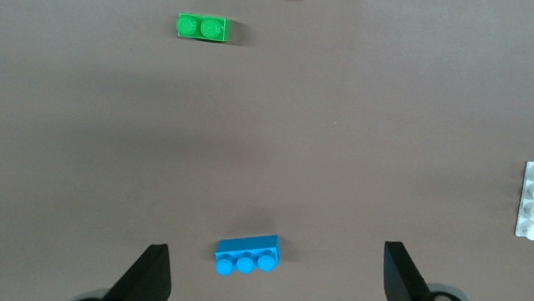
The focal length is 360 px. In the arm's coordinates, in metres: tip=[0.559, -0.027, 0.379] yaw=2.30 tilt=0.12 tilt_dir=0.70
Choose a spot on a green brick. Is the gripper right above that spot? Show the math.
Green brick: at (198, 26)
Spot straight below the gripper: (295, 100)
Gap right in the image: about -0.128 m
Gap up in the image: about 0.110 m
Image right, in the arm's axes = (cos(yaw), sin(yaw)) = (cos(2.30), sin(2.30)) = (-0.666, 0.746)
Image up, in the arm's axes = (-sin(yaw), cos(yaw)) = (-0.746, -0.666)
Move = gap right * image right + gap up * image up = -0.128 * (-0.666, 0.746) + 0.110 * (-0.746, -0.666) = (0.003, -0.169) m
Target = tip + move = (0.559, -0.027) + (0.003, -0.169) = (0.562, -0.196) m
Distance to move = sqrt(0.003^2 + (-0.169)^2) = 0.169 m
Lined up (within 0.02 m)? 0.169 >= 0.02, so no
